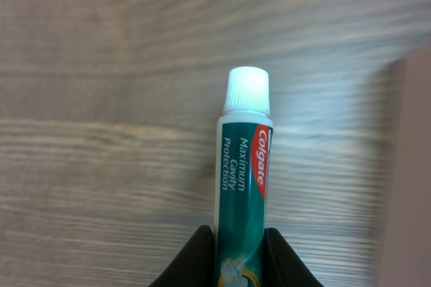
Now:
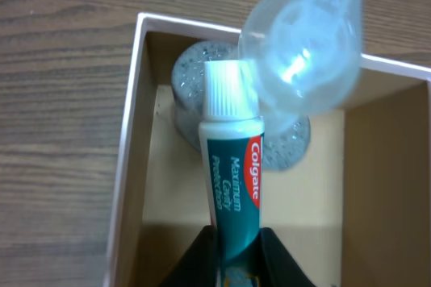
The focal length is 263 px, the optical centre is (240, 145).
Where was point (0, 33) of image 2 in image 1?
[250, 15]
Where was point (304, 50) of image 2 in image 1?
out of view
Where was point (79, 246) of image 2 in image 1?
[325, 226]
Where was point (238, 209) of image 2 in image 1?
moved
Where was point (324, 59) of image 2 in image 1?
out of view
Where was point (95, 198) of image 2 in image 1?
[339, 181]
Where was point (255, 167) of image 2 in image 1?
moved
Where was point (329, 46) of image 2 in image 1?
out of view
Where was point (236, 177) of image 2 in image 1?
moved
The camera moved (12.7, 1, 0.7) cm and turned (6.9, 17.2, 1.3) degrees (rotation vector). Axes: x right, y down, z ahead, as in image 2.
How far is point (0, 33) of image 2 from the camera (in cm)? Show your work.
In image 1: (250, 15)
Lens distortion: small
Without the rotation = (250, 15) rotated by (-6.9, -17.2, -1.3) degrees = (168, 49)
Parallax in x = 168 - 0 = 168 px
Pixels from centre = 168 - 240 = -72 px
Depth = (focal length * move right - pixels from centre * move ahead) / parallax = (263 * 12.7 - (-72) * 0.7) / 168 = (3340.1 - (-50.4)) / 168 = 3390.5 / 168 = 20.2 cm
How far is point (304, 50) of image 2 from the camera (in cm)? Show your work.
In image 1: out of view, so can't triangulate
Estimated depth: about 6.7 cm
